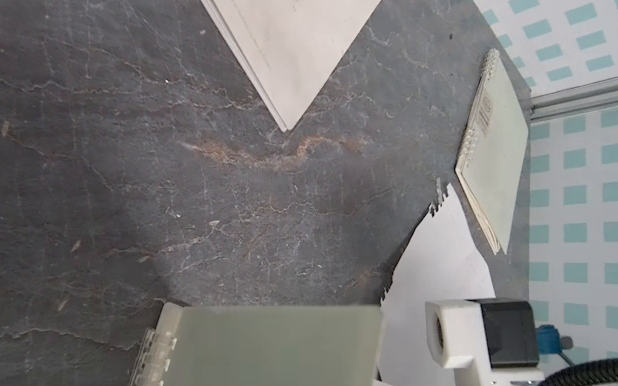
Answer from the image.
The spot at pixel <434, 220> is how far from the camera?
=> 0.435 m
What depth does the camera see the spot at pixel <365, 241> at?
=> 0.344 m
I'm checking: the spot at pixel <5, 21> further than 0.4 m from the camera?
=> no
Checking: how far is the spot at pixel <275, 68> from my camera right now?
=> 0.271 m
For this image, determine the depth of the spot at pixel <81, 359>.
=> 0.164 m
